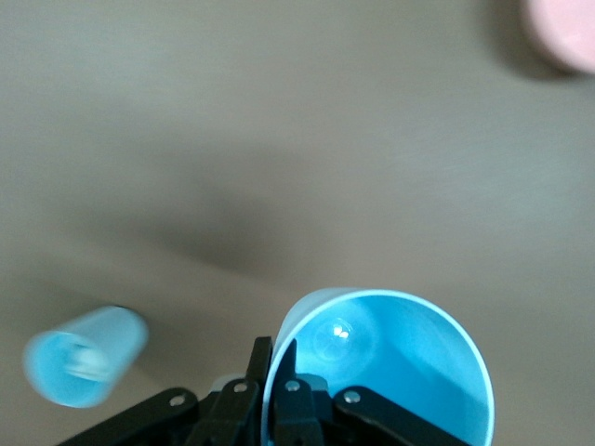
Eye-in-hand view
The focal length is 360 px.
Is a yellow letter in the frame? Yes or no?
No
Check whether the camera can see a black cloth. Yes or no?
No
